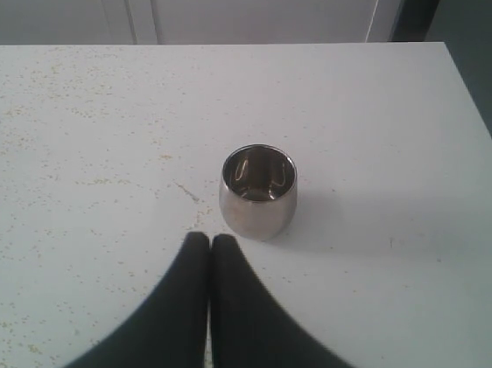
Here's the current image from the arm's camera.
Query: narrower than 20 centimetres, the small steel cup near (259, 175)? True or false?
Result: True
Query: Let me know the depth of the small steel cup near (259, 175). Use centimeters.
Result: 44.2 centimetres
